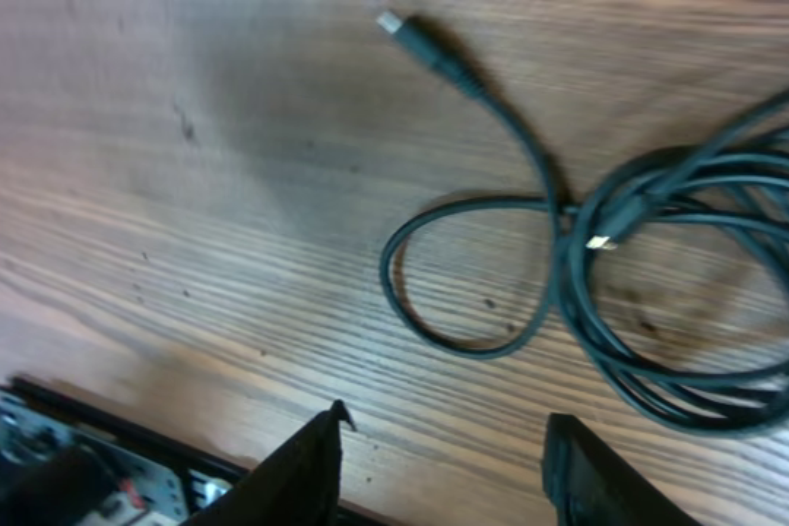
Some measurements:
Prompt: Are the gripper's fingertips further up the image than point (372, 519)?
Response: yes

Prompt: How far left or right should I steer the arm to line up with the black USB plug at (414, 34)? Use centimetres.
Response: left 1.6

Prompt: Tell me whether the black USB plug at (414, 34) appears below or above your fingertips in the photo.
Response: above

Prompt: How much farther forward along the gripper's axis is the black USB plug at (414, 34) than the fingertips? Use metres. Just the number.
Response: 0.157

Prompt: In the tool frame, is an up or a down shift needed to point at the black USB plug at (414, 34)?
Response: up

